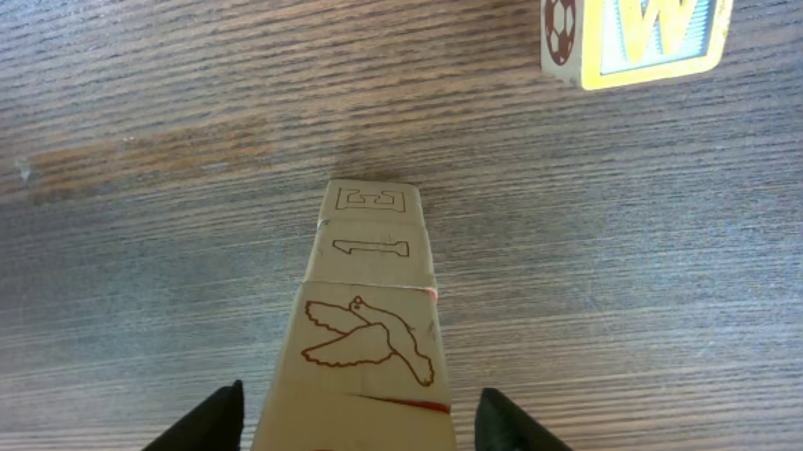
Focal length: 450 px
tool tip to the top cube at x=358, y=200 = 2.5 in.
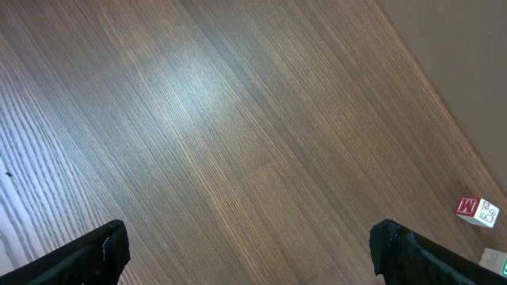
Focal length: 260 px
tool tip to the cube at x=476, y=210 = 15.8 in.
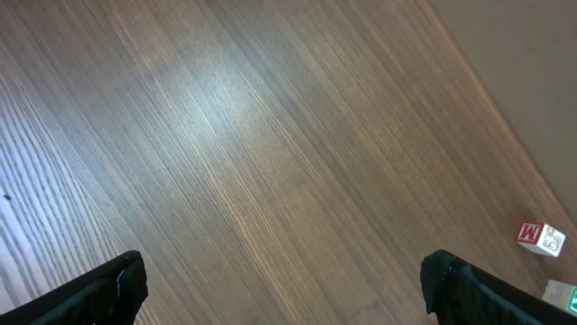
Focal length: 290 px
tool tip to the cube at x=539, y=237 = 15.6 in.
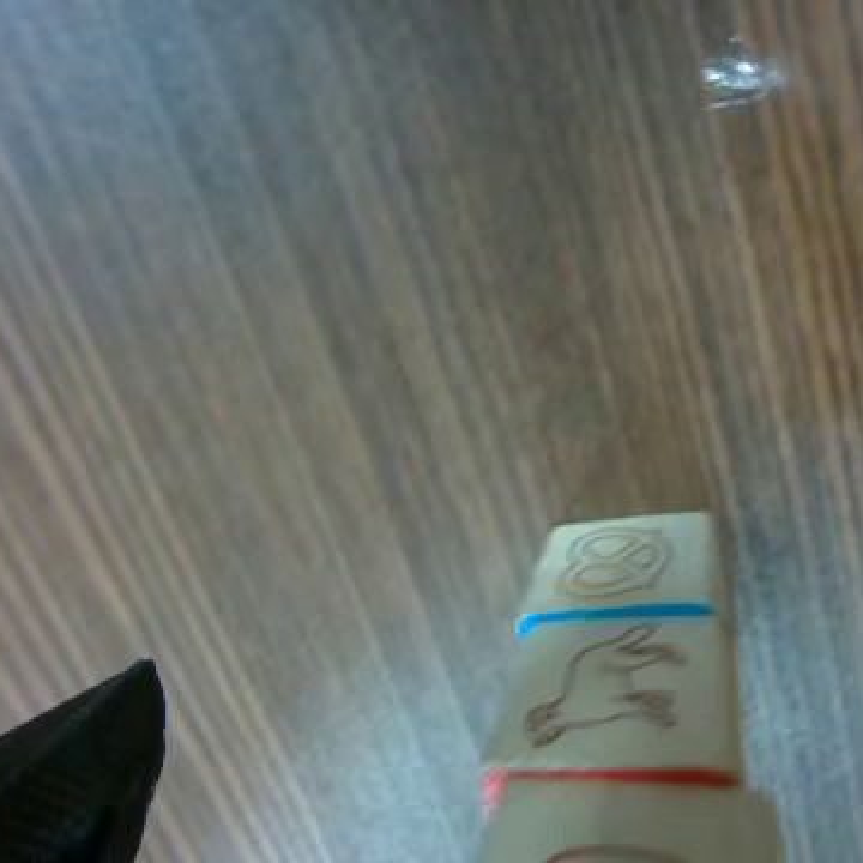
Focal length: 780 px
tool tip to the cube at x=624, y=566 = 1.3 in.
